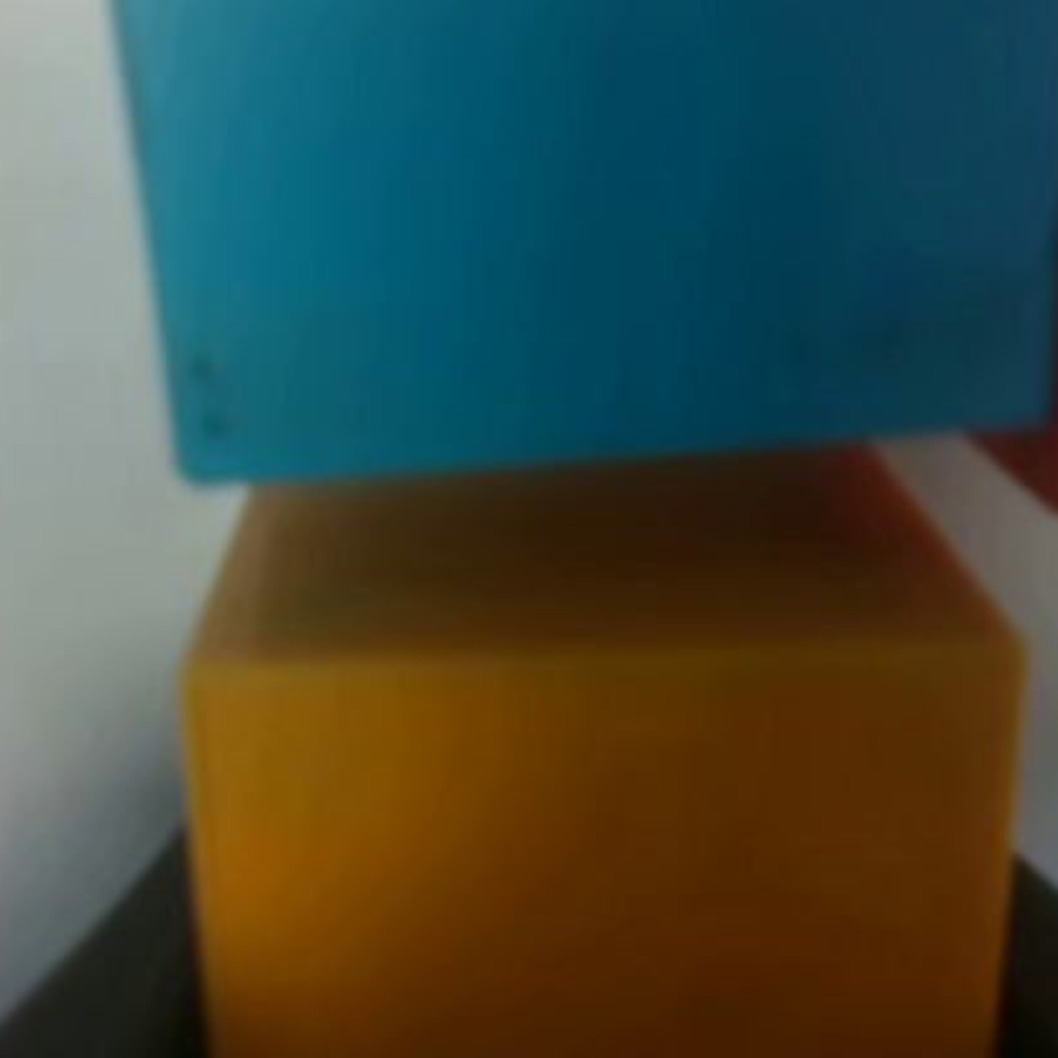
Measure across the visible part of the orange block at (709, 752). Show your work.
True span ≈ 4.6 cm
Edges: (185, 752), (1015, 752)
Apparent span = 1015 - 185 = 830 px
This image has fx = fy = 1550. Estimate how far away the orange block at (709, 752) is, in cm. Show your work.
Distance from the camera = focal length * true span / apparent span = 1550 * 4.6 / 830 = 8.6 cm
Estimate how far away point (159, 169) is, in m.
0.071
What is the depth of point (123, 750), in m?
0.121
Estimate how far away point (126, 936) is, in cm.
10.5
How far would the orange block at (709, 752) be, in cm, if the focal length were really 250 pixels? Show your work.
Distance from the camera = focal length * true span / apparent span = 250 * 4.6 / 830 = 1.4 cm
